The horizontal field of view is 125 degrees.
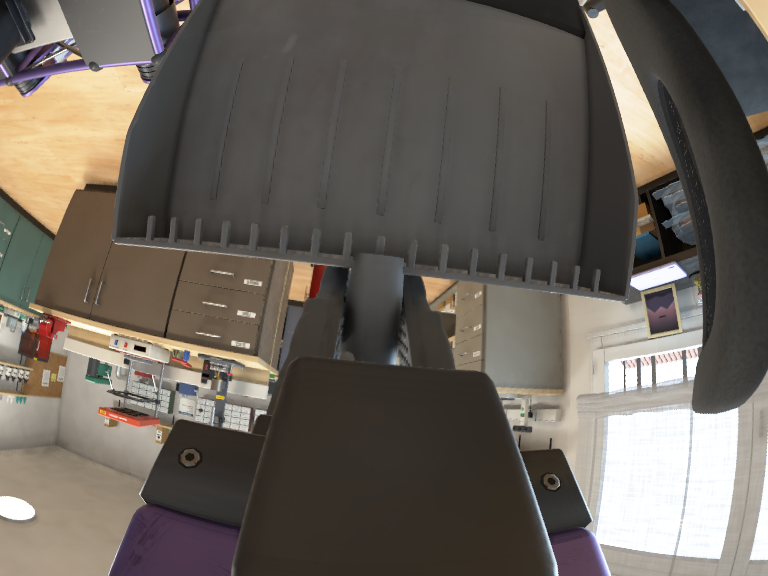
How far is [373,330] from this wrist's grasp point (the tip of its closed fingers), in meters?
0.042

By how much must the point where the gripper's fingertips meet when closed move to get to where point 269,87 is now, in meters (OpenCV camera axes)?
(-0.057, -0.106, -0.006)

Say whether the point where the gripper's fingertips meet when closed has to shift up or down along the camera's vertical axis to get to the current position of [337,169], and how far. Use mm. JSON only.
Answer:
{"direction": "up", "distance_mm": 58}

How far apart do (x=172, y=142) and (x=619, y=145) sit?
0.242 metres

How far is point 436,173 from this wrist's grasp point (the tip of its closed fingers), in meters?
0.066

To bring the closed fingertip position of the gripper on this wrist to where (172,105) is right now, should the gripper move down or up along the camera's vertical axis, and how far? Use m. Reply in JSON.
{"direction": "up", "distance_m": 0.096}

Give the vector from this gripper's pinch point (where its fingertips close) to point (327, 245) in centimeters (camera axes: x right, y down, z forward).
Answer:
(-2.3, -1.9, 0.7)

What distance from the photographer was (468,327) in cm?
210.1

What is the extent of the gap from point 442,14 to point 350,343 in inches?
7.50

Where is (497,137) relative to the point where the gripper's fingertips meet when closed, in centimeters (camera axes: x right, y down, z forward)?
(6.7, -7.9, 0.4)

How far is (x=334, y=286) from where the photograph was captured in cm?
14.0

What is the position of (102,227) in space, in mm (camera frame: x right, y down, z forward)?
(-1601, -344, 1532)

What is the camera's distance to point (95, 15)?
0.286m

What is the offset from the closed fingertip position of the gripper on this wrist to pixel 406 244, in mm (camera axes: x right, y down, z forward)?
(17, -20, 10)

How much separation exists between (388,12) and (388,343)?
182mm

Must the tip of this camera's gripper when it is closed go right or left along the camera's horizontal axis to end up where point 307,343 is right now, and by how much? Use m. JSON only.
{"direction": "left", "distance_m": 0.018}

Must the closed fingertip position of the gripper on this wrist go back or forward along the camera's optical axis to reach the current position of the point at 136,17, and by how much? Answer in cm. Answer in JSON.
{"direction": "forward", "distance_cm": 14.6}

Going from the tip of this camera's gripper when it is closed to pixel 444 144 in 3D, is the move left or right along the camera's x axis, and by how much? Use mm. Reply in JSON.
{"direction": "right", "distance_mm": 37}

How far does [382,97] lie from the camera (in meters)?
0.167

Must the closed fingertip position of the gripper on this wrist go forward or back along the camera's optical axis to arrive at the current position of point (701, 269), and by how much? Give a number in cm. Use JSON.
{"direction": "forward", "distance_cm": 19.7}
